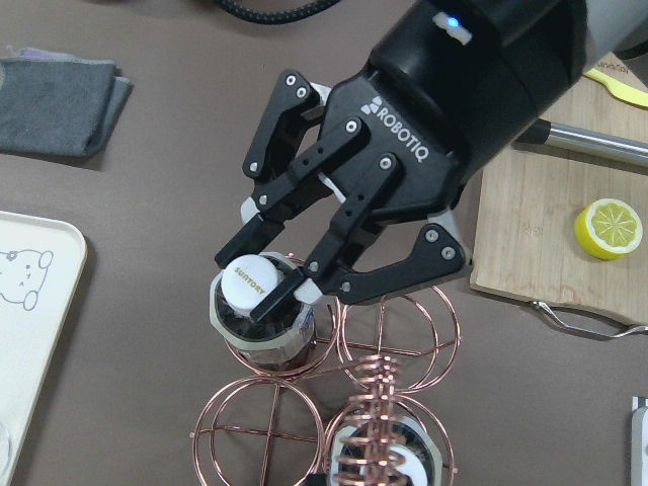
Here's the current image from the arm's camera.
Please compare pixel (281, 155) and pixel (551, 310) and say which is nearer to the camera.
Pixel (281, 155).
Please compare pixel (579, 93) and pixel (617, 311) and say which is nearer to the camera.
Pixel (617, 311).
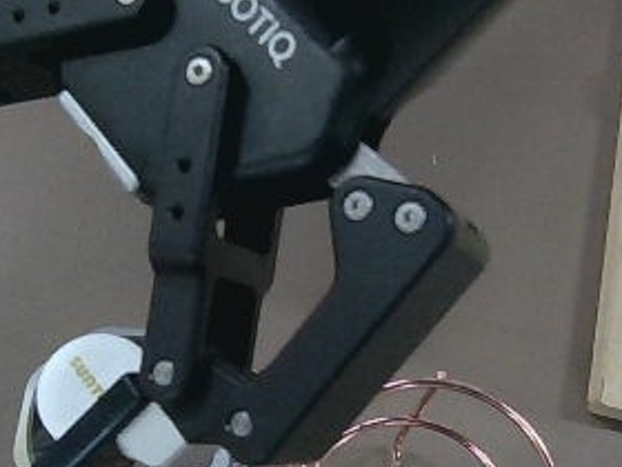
Please compare pixel (312, 348) and pixel (58, 67) and say which is nearer to the camera.
Pixel (312, 348).
